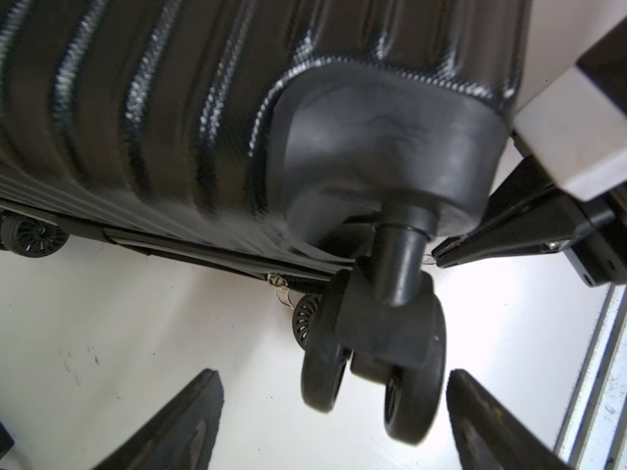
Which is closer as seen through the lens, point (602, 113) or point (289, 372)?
point (602, 113)

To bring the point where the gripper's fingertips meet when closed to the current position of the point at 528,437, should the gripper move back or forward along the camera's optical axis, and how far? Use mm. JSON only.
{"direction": "back", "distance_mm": 36}

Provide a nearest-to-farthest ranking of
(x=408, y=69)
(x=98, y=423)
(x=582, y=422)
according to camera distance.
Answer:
(x=408, y=69) < (x=582, y=422) < (x=98, y=423)

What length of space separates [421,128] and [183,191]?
0.067 m

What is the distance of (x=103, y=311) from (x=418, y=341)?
33.7cm

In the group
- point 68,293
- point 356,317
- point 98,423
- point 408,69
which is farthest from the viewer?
point 68,293

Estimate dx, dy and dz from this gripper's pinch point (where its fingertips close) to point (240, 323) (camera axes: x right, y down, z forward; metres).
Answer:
(-0.082, 0.035, 0.183)

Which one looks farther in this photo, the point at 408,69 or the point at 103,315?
the point at 103,315

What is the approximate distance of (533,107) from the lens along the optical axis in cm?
7.8

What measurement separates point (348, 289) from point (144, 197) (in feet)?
0.225

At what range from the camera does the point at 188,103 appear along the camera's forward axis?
0.222ft

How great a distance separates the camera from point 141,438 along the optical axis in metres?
0.067

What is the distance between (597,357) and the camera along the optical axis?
238 millimetres

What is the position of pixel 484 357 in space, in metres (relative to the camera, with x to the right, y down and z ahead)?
(0.170, 0.113, 0.248)

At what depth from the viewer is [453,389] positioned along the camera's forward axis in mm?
86

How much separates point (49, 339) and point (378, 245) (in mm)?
377

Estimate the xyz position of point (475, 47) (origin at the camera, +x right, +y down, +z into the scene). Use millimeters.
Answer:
(37, -40, 57)

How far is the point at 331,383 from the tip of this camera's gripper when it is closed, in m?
0.007

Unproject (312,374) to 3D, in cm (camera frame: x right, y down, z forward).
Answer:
(0.0, 4.4, 8.9)

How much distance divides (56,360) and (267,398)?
0.732ft

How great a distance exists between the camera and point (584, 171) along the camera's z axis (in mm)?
69

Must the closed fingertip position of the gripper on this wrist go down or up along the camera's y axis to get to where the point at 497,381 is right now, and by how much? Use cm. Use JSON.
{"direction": "down", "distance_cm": 8.4}

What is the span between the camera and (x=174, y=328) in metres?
0.284

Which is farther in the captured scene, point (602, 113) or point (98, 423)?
point (98, 423)

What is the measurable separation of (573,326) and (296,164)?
334mm

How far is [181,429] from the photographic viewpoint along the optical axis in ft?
0.243

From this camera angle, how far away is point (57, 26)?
0.074 m
